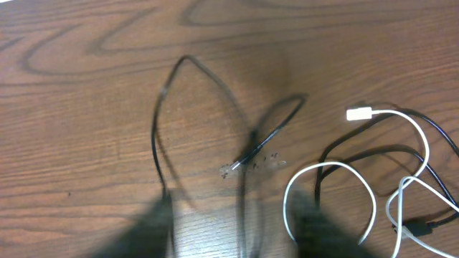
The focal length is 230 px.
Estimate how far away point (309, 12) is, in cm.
30.9
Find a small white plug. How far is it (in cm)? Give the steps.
Pixel: (356, 114)
Edges: (346, 114), (371, 112)
Apparent span = sqrt((371 - 346)^2 + (114 - 112)^2) = 25 px
Physical span: about 3.0 cm
Distance from the camera = focal length * physical span / apparent span = 230 * 3.0 / 25 = 27.6 cm
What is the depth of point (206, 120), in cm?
30.1
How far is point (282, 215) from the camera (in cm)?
27.8
